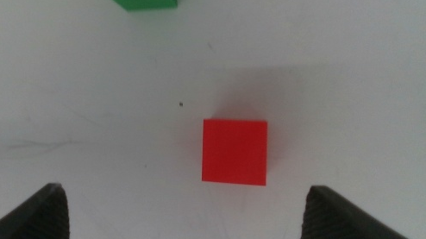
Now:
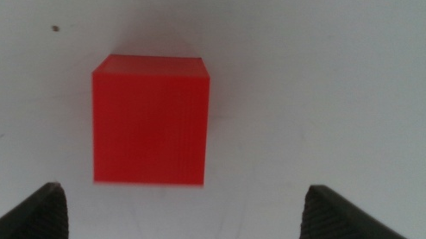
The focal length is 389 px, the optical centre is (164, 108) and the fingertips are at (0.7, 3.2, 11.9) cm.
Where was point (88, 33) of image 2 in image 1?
[199, 106]
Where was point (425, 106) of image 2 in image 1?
[422, 152]
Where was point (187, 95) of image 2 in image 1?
[255, 131]
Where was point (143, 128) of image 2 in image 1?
[230, 150]
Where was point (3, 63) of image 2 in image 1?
[151, 123]
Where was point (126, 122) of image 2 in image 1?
[221, 146]
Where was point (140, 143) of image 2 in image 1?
[228, 158]
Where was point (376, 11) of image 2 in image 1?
[377, 92]
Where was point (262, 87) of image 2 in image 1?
[306, 139]
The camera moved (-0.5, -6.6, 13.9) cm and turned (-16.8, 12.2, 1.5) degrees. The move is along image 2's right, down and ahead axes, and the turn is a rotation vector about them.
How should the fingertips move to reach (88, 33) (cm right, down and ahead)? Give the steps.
In image 1: (199, 106)
Lens distortion: small
Corrected for the turn = (199, 106) rotated by (16.8, -12.2, -1.5) degrees = (113, -12)
Shift in y = -12 - 33 = -45 px
Pixels from centre = -12 - 108 = -120 px
Depth = (focal length * move down - pixels from centre * move ahead) / shift = (389 * (-6.6) - (-120) * 13.9) / (-45) = (-2567.4 - (-1668)) / (-45) = -899.4 / (-45) = 20.0 cm
Right of the camera = (x - centre x) * depth / focal length = (88 - 164) * 20.0 / 389 = -3.9 cm
Down from the camera = (y - centre y) * depth / focal length = (33 - 108) * 20.0 / 389 = -3.9 cm
From the fingertips = (right, down, depth) - fingertips = (-3.9, -3.9, 20.0) - (0.7, 3.2, 11.9) = (-4.6, -7.1, 8.1) cm
Between the fingers? no
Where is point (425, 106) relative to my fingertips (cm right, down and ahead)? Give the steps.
In image 1: (422, 152)
Lens distortion: small
Corrected for the turn = (422, 152) rotated by (16.8, -12.2, -1.5) degrees = (318, 33)
Shift in x = 318 - 425 = -107 px
Pixels from centre = 318 - 164 = 154 px
Depth = (focal length * move right - pixels from centre * move ahead) / shift = (389 * (-0.5) - 154 * 13.9) / (-107) = (-194.5 - 2140.6) / (-107) = -2335.1 / (-107) = 21.8 cm
Right of the camera = (x - centre x) * depth / focal length = (425 - 164) * 21.8 / 389 = 14.6 cm
Down from the camera = (y - centre y) * depth / focal length = (106 - 108) * 21.8 / 389 = -0.1 cm
From the fingertips = (right, down, depth) - fingertips = (14.6, -0.1, 21.8) - (0.7, 3.2, 11.9) = (13.9, -3.3, 9.9) cm
Between the fingers? no
